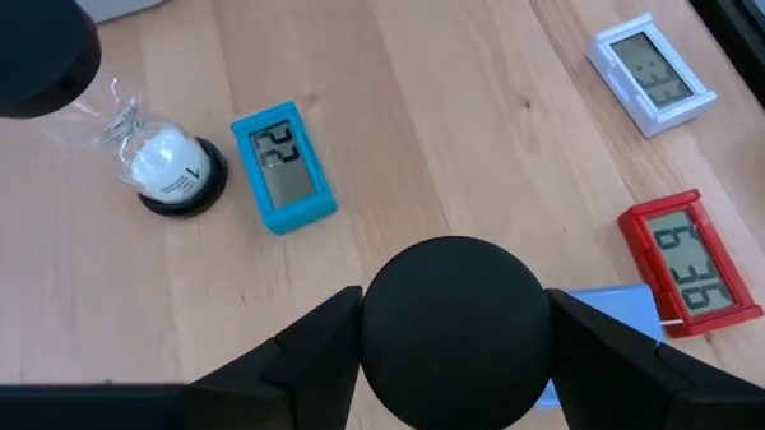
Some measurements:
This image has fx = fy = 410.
Seen from the camera, does reaching the white clock near <650, 74> from its right put the hand between the blue clock near <283, 161> and the white clock near <650, 74>?
A) no B) yes
Answer: A
In a copy of this image mirrored left-to-right, is the white clock near <650, 74> to the right or left of the blue clock near <283, 161>?
A) left B) right
Answer: A
If the photo were read like a map with north at the top, which of the white clock near <650, 74> or the red clock near <689, 260> would be further south?
A) the red clock B) the white clock
Answer: A
To push the red clock near <689, 260> toward the gripper, which side of it should your hand go on, right or left, as seen from the camera?
A) right B) left
Answer: A
